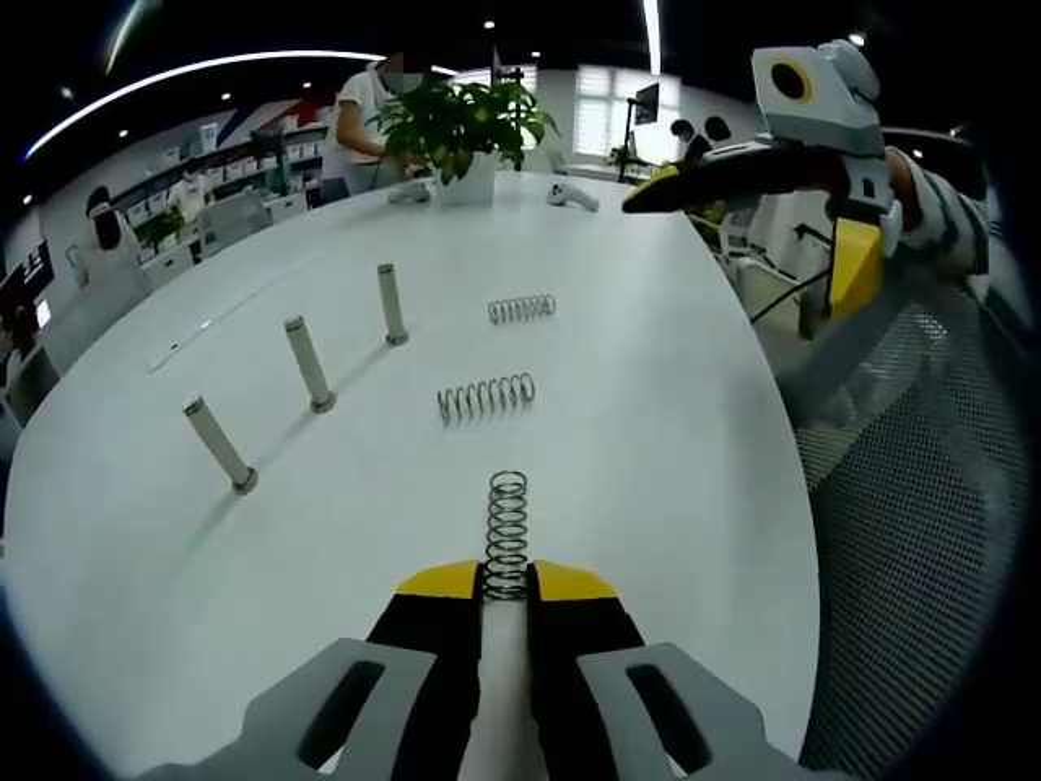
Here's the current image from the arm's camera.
which nearer the spring at (505,584) vs the plant at (443,122): the spring
d(the spring at (505,584), the plant at (443,122)): 75 centimetres
